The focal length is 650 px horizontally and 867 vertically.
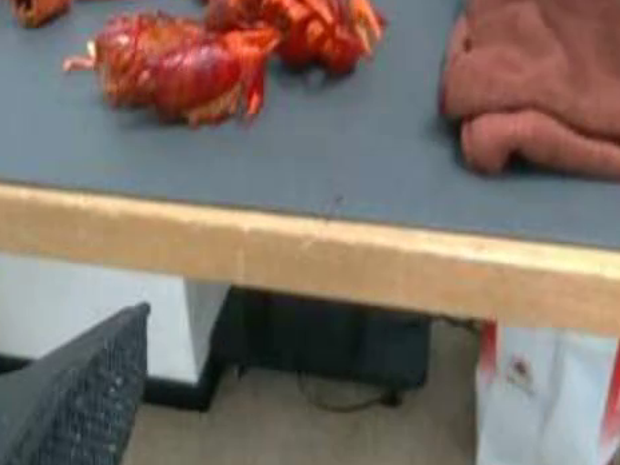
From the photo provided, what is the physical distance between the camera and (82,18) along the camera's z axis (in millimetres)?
425

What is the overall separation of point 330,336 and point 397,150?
107.6 cm

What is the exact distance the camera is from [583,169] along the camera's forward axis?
0.904 feet

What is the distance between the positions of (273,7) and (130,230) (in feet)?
0.422

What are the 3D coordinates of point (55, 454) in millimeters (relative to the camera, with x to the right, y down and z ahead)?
(-32, 21, 83)

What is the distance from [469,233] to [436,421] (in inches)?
42.09

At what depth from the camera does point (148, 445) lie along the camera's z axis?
4.196 feet

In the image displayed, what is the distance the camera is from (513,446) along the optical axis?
113.7 cm

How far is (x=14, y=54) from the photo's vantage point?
1.254 feet

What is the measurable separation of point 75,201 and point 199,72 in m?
0.071

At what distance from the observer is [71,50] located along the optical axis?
38.5 cm

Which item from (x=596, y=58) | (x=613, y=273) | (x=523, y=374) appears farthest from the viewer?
(x=523, y=374)

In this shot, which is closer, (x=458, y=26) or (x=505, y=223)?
(x=505, y=223)

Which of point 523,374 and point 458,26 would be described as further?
point 523,374

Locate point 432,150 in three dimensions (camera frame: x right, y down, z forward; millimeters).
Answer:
(56, -27, 297)

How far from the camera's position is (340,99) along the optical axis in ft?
1.103

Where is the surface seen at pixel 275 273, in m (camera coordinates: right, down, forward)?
(-0.013, 0.013, 0.265)

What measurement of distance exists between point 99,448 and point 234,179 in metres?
0.190

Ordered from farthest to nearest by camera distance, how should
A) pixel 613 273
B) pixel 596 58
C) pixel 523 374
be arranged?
pixel 523 374
pixel 596 58
pixel 613 273

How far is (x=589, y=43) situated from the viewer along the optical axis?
333mm

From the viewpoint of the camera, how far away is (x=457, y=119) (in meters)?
0.318

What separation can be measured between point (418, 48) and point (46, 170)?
209 millimetres

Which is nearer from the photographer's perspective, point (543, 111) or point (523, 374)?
point (543, 111)
